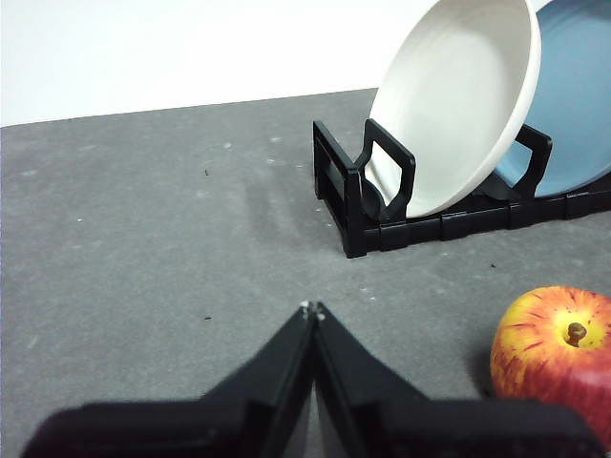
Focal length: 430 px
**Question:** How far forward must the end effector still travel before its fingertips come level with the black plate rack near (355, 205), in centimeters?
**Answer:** 20.8cm

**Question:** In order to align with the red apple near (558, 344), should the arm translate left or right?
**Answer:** Right

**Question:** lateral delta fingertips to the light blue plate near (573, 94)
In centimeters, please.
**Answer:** 23.8cm right

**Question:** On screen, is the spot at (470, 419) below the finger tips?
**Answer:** Yes

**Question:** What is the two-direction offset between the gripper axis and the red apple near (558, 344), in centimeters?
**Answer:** 10.8cm right and 4.3cm down

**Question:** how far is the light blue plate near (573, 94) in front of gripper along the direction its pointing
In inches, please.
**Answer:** 11.8in

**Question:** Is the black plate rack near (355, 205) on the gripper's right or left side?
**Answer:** Right

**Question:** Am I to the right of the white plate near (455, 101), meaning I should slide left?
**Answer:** No

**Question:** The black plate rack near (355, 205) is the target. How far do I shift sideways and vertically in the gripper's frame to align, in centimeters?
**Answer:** 3.4cm right and 2.9cm down

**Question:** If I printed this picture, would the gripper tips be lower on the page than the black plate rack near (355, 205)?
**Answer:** Yes

